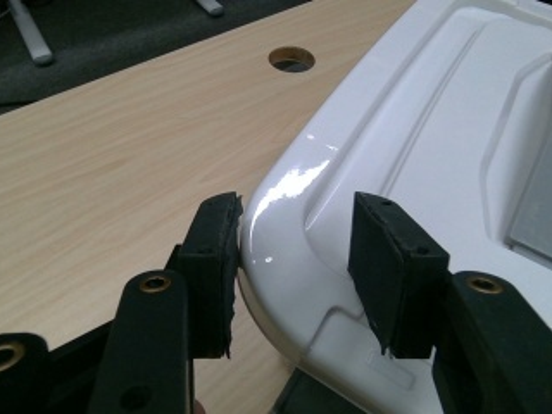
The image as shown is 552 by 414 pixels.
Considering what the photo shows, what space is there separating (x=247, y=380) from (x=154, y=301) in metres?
0.17

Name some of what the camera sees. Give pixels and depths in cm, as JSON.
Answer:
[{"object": "box", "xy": [459, 130], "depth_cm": 14.5}]

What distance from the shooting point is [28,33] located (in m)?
1.44

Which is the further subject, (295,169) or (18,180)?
(18,180)

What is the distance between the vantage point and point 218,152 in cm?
31.2

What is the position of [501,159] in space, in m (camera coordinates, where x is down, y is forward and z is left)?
(-0.017, 0.132, -0.078)

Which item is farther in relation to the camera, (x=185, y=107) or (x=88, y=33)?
(x=88, y=33)

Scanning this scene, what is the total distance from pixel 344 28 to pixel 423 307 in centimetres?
44.2

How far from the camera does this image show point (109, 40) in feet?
4.96

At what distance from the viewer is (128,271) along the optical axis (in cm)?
24.2

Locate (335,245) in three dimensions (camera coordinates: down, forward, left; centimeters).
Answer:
(1.1, 10.3, -1.6)

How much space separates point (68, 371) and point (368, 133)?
11.3 cm

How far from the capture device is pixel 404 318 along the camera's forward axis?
7.3 centimetres

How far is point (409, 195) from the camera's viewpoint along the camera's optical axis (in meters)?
0.12

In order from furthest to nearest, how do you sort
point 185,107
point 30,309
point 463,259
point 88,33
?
point 88,33 → point 185,107 → point 30,309 → point 463,259

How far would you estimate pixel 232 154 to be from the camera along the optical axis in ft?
1.02

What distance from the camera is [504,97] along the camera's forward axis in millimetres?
165

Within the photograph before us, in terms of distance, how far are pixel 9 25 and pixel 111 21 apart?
41.0 centimetres
